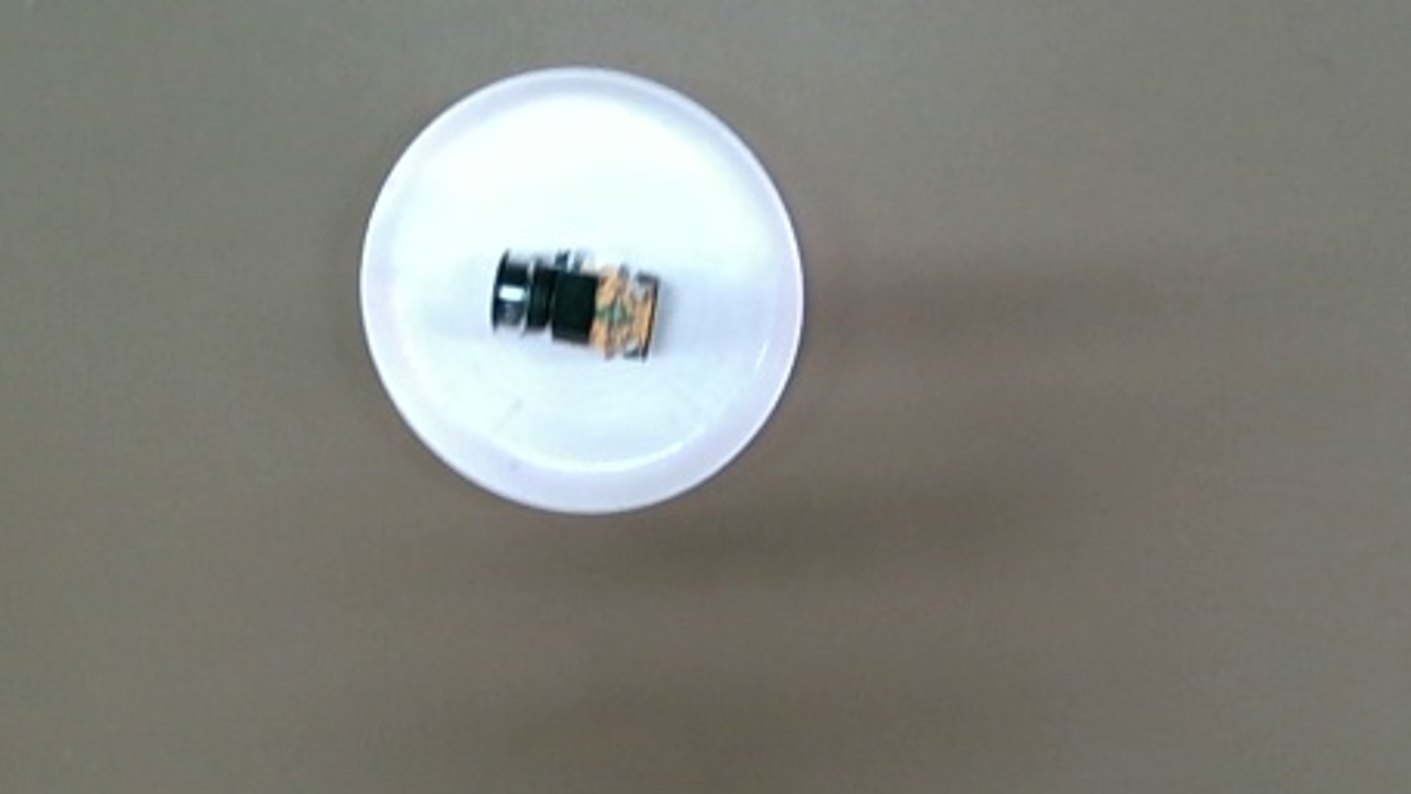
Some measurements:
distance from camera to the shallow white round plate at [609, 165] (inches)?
19.5 in
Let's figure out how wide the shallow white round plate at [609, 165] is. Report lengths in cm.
18.4 cm
